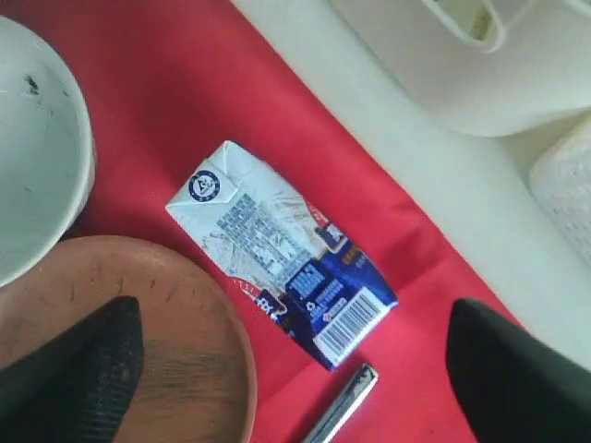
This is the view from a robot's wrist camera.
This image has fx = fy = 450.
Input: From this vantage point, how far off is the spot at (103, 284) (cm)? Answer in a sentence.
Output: From the viewpoint of this photo, the spot at (103, 284) is 23.5 cm away.
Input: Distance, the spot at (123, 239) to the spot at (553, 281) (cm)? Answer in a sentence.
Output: The distance of the spot at (123, 239) from the spot at (553, 281) is about 22.1 cm.
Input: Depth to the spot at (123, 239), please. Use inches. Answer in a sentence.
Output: Looking through the camera, the spot at (123, 239) is about 9.1 in away.
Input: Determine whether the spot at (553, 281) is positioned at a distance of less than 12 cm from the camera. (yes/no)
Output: No.
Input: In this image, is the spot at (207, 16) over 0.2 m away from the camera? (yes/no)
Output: Yes.
